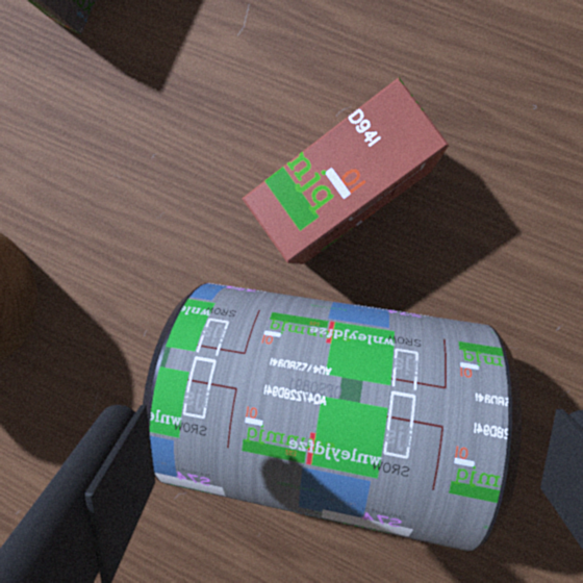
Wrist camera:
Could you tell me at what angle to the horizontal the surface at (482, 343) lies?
Approximately 63 deg
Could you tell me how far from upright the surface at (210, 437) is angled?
Approximately 84 deg
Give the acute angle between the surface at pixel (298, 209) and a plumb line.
Approximately 90 deg
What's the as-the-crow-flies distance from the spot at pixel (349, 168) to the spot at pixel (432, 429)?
Approximately 8.6 centimeters
